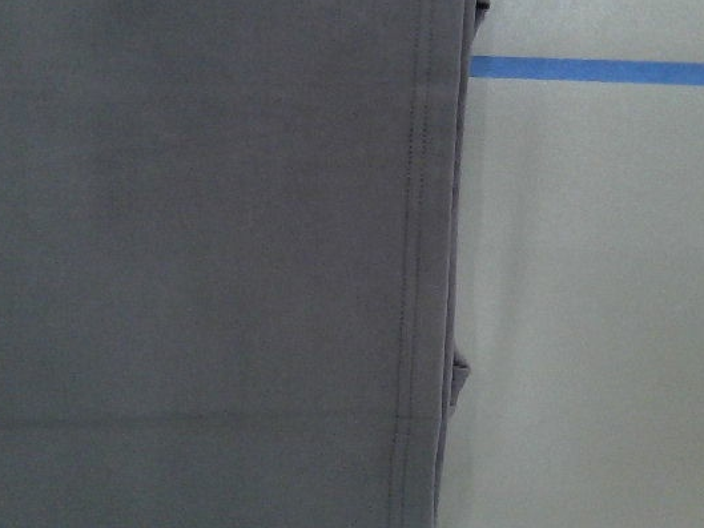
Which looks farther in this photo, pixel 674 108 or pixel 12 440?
pixel 12 440

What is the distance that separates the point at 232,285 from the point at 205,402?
5.8cm

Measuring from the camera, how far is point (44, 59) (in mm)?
298

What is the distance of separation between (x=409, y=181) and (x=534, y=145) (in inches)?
2.35

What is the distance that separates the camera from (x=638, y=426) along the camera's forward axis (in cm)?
28.3

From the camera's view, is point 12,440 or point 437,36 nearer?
point 437,36

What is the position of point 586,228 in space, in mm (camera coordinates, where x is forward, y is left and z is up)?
(282, -107, 16)

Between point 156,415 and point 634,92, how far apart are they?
27.0 cm

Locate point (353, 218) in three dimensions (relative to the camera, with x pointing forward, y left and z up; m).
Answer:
(0.287, -0.001, 0.021)

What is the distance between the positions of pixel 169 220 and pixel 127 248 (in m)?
0.03

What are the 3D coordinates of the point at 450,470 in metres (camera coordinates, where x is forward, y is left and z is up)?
(0.290, -0.046, -0.096)

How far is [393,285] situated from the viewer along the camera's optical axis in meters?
0.29

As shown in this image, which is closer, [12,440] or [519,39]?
[519,39]

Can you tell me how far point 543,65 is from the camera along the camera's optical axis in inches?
11.07

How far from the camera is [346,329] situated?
0.29 m

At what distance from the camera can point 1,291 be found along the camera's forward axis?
0.30 metres

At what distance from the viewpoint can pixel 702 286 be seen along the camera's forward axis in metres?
0.28

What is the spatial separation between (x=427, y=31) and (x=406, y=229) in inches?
3.60

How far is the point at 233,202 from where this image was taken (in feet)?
0.96

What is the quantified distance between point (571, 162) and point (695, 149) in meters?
0.06

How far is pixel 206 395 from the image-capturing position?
0.973ft
